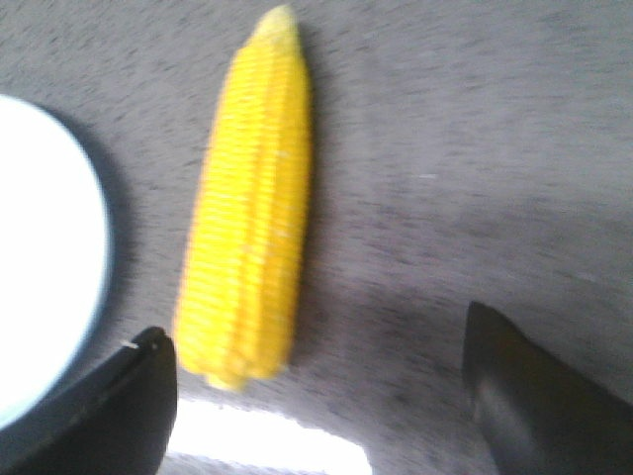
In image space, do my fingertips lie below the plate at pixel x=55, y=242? Yep.
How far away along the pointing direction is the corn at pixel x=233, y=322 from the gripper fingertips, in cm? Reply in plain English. The approach-axis offset between the TCP and the corn at pixel x=233, y=322 is 6.4cm.
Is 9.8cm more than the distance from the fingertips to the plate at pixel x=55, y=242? Nope.
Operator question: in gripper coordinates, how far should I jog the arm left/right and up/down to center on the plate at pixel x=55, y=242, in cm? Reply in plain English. The in-plane displacement from the gripper axis to the plate at pixel x=55, y=242 amounts to 13.6cm to the left and 2.5cm down.
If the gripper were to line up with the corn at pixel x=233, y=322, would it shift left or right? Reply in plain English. For alignment with the corn at pixel x=233, y=322, the direction of travel is left.
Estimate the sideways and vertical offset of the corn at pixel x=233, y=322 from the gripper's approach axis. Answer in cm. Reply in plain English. Aligning the claw with the corn at pixel x=233, y=322 in the gripper frame takes 3.4cm to the left and 3.0cm down.
